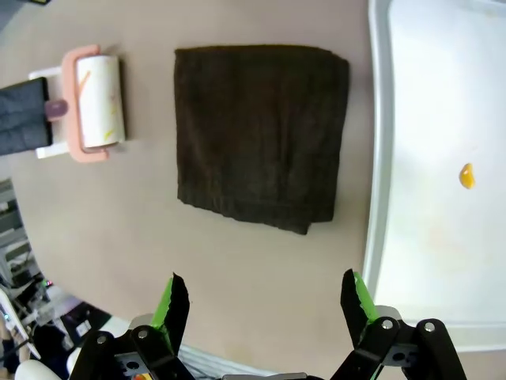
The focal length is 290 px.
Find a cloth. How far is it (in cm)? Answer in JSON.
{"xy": [261, 135], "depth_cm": 25.7}
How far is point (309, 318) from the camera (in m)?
0.31
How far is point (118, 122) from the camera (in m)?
0.31
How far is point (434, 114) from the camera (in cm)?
19.8
